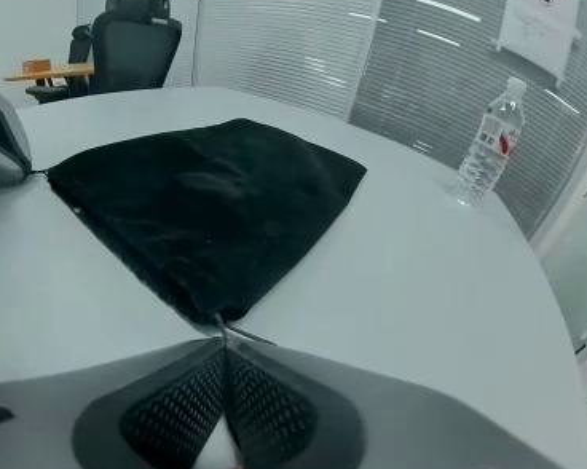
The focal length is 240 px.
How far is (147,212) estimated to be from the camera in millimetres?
159

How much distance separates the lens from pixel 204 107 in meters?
0.479

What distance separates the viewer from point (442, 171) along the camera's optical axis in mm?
561

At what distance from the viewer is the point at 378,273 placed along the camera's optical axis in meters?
0.197

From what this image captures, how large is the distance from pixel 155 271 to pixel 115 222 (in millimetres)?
54

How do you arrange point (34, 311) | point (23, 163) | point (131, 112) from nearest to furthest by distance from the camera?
point (34, 311)
point (23, 163)
point (131, 112)

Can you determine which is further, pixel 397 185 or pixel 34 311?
pixel 397 185

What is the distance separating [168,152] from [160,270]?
0.545ft

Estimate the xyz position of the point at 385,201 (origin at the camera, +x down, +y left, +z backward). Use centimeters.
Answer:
(-4.1, -11.8, -31.2)

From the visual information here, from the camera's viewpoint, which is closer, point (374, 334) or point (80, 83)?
point (374, 334)

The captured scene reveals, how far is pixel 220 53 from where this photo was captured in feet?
4.063

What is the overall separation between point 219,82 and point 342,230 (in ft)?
5.121

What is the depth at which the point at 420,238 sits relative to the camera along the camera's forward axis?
10.40 inches

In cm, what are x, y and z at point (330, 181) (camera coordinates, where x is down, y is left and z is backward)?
(-6.4, -4.6, -29.6)

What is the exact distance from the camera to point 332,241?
213mm

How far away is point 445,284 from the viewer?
0.214 m

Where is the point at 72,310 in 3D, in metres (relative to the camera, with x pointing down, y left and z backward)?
(0.043, 0.115, -0.093)

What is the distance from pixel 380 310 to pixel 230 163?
0.203m

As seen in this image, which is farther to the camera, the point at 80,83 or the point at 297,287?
the point at 80,83

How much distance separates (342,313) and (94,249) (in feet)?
0.557

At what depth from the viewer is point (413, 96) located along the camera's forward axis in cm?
99.8

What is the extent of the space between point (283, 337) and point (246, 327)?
2.1cm

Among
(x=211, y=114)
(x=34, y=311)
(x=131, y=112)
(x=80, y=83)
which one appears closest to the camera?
(x=34, y=311)
